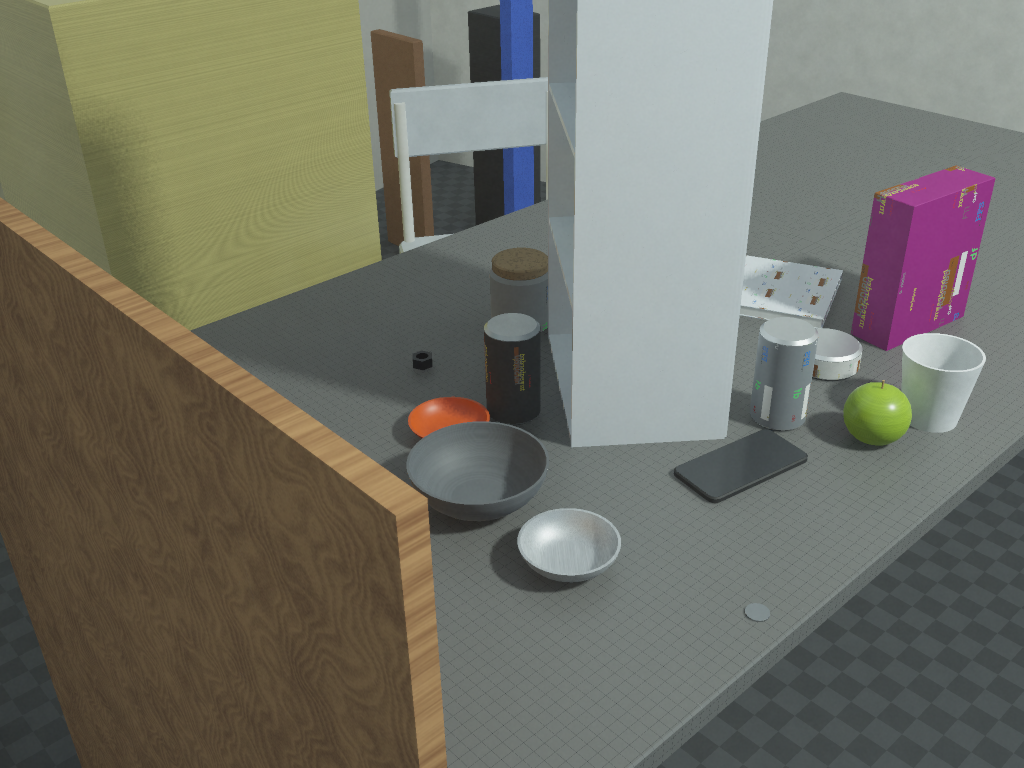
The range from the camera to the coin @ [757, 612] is 38.8 inches.
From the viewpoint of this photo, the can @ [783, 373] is 47.3 inches away.
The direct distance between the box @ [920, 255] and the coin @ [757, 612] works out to 23.7 inches.
